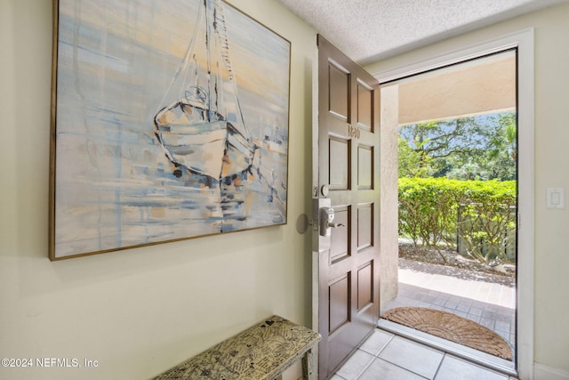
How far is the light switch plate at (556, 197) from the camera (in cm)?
157.8
